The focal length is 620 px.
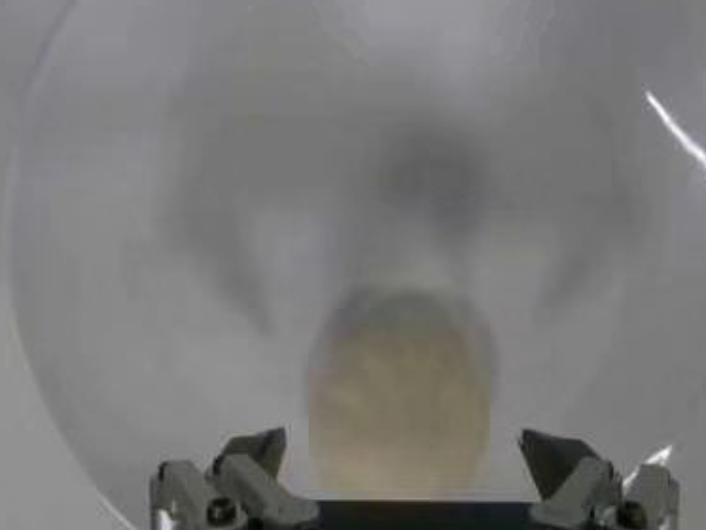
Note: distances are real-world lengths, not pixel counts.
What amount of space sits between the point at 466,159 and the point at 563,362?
10.7 cm

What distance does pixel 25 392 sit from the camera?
268 millimetres

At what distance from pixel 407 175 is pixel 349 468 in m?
0.14

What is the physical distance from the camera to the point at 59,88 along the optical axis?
0.25 m

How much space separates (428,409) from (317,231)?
97mm

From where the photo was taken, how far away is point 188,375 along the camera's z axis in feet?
0.89

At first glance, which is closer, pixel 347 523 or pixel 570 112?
pixel 347 523

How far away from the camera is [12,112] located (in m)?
0.27

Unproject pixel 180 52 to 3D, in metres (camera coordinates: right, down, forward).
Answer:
(-0.071, -0.088, 0.264)

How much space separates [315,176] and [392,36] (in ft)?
0.23

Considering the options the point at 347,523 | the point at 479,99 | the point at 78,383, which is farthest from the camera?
the point at 479,99

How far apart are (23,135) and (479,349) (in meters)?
0.21

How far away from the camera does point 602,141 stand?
0.29 metres

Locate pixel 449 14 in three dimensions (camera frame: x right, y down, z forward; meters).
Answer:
(0.043, -0.112, 0.281)

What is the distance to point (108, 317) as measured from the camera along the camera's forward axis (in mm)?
265

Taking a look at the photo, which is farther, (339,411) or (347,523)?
(339,411)

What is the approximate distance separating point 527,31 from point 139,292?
208 mm

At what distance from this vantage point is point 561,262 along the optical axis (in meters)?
0.29

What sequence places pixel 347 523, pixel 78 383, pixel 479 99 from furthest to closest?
pixel 479 99, pixel 78 383, pixel 347 523

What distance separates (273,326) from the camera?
277mm

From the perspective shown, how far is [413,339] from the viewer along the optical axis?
28.5 cm

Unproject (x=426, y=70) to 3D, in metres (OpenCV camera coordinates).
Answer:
(0.034, -0.087, 0.283)
